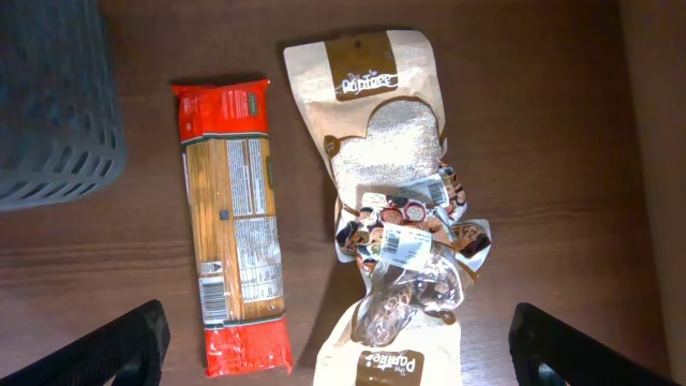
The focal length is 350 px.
At its longest, the barcode label at 212,288 measures roughly four centimetres.
Seen from the camera, the orange-topped packet lies at a depth of thirty-four centimetres.
From the viewpoint of this photo, the barcode label at 212,288 is thirty-three centimetres away.
Straight-line distance, the barcode label at 212,288 to the orange-topped packet at 222,112: seventeen centimetres.
